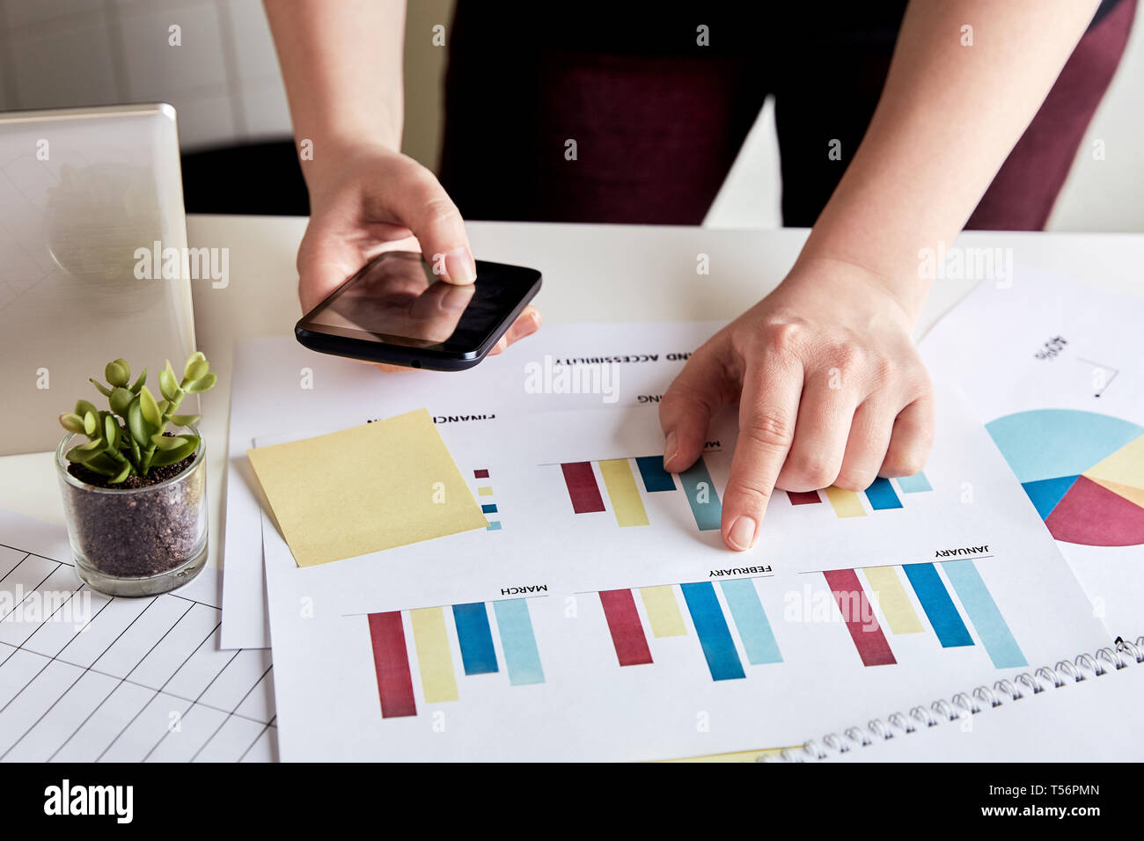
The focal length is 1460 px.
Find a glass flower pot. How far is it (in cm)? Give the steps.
Pixel: (136, 529)
Edge pixels: (68, 523), (206, 535)
Apparent size = √((206 - 68)² + (535 - 523)²) = 139 px
Real size ≈ 4.8 cm
Distance from the camera = focal length × real size / apparent size = 1460 × 4.8 / 139 = 50.4 cm
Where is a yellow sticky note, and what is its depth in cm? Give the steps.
Pixel: (366, 489)
Edge pixels: (266, 493), (467, 484)
Apparent size = √((467 - 266)² + (493 - 484)²) = 201 px
Real size ≈ 7.7 cm
Distance from the camera = focal length × real size / apparent size = 1460 × 7.7 / 201 = 55.9 cm
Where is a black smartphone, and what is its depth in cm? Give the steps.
Pixel: (418, 312)
Edge pixels: (294, 328), (539, 289)
Apparent size = √((539 - 294)² + (328 - 289)²) = 248 px
Real size ≈ 10.1 cm
Distance from the camera = focal length × real size / apparent size = 1460 × 10.1 / 248 = 59.5 cm
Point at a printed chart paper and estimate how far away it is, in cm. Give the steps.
Pixel: (663, 604)
Edge pixels: (275, 644), (1064, 564)
Apparent size = √((1064 - 275)² + (644 - 564)²) = 793 px
Real size ≈ 28.1 cm
Distance from the camera = focal length × real size / apparent size = 1460 × 28.1 / 793 = 51.7 cm
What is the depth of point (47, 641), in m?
0.500
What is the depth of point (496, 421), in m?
0.599
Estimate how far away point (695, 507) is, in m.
0.560
